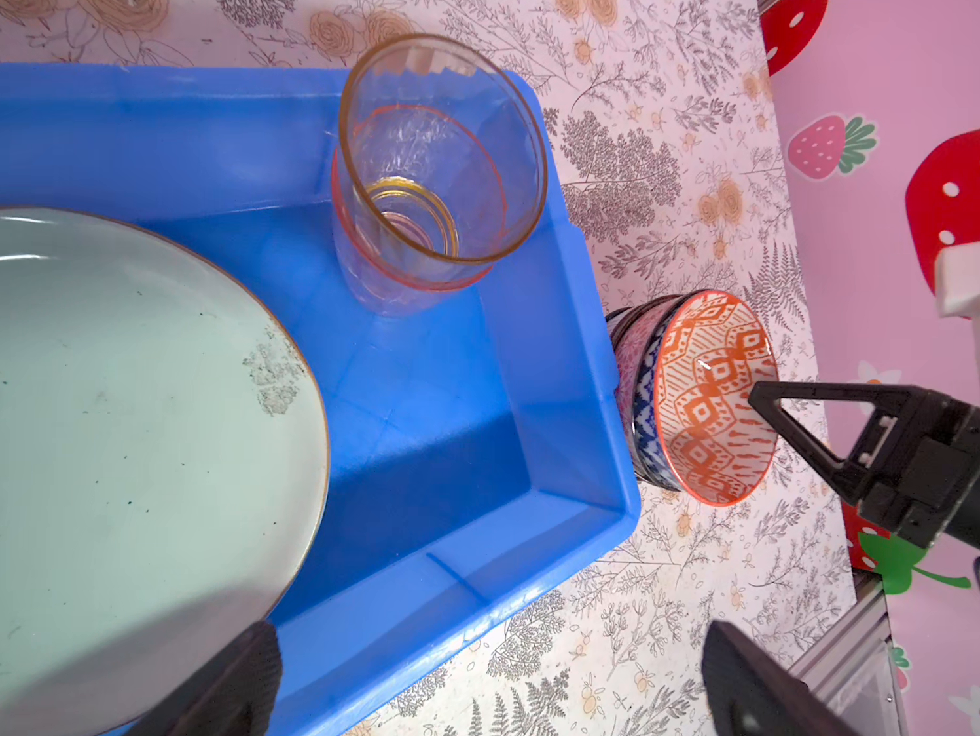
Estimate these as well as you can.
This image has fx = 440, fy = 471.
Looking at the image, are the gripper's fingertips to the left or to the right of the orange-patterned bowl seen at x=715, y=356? Left.
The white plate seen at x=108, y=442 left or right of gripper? Left.
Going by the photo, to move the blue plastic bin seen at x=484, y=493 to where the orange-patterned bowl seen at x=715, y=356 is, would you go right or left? Right.
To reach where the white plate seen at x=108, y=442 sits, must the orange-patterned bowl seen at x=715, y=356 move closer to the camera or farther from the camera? Closer.
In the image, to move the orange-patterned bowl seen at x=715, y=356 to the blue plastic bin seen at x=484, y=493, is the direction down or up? Down.
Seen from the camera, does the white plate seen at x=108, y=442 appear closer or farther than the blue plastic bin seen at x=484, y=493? Closer.
